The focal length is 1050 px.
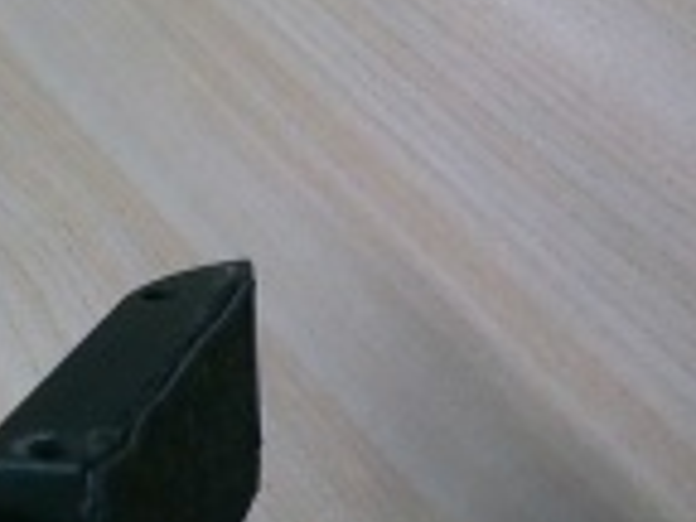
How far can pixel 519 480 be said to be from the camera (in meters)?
0.127

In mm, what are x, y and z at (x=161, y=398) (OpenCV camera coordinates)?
(-12, 9, 75)

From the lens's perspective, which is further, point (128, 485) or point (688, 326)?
point (688, 326)

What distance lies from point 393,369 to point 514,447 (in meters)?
0.019

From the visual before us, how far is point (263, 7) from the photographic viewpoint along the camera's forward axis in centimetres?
16.9

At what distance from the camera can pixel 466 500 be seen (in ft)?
0.421

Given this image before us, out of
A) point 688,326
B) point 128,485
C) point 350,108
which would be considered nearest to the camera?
point 128,485

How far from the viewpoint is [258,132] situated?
15.9cm

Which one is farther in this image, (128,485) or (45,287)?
(45,287)

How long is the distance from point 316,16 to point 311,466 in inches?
2.77

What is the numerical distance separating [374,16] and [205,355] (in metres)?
0.092

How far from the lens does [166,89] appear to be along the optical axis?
0.550 ft

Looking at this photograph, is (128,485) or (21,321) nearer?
(128,485)

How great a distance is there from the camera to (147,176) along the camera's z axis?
162 mm

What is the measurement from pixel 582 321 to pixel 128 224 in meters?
0.069

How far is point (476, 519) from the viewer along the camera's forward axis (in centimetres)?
12.7

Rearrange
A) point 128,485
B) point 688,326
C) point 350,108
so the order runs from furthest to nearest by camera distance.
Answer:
point 350,108 > point 688,326 > point 128,485

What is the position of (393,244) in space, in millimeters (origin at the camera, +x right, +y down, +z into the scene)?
(7, -2, 145)

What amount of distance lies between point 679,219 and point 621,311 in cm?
1.5

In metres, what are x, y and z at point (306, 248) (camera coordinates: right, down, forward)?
(-0.005, -0.002, 0.149)

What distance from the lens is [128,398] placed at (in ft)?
0.242

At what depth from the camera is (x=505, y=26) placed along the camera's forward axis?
0.506 feet
